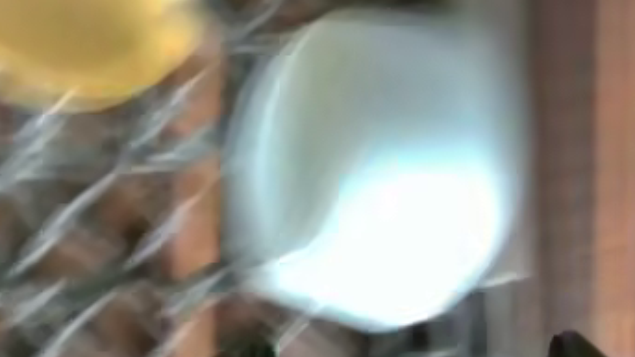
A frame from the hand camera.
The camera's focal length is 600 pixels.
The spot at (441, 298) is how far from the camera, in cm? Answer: 19.2 cm
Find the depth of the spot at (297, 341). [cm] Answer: 29.3 cm
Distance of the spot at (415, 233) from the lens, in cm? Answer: 17.7 cm
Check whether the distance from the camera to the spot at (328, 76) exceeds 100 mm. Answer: yes
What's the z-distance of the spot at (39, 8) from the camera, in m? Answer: 0.206 m
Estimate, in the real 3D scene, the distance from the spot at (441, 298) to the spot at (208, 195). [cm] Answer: 13.9 cm
